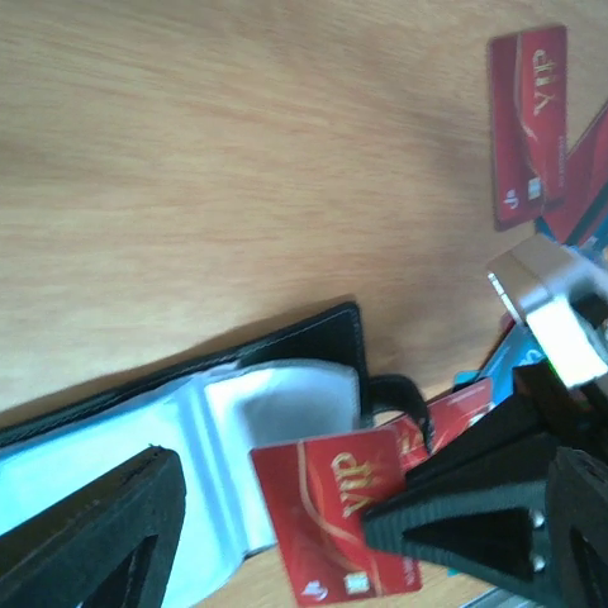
Right or left: which direction should I push the red VIP card located at (527, 60) to widen its gap from the photo's centre line?
right
In the camera view, is neither 'the gripper is left of the red VIP card located at (527, 60)' nor 'the red VIP card located at (527, 60) is right of the gripper' false?
yes
